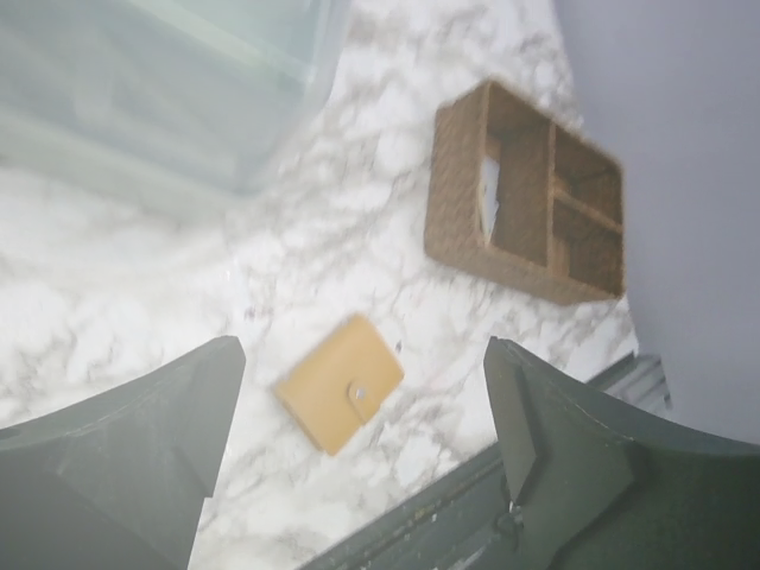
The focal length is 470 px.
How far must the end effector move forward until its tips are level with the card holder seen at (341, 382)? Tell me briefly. Around 11.2 cm forward.
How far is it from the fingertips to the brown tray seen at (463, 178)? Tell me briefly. The fingertips are 35.2 cm from the brown tray seen at (463, 178).
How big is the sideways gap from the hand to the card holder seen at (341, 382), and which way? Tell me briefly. Maybe 2.9 cm to the left.
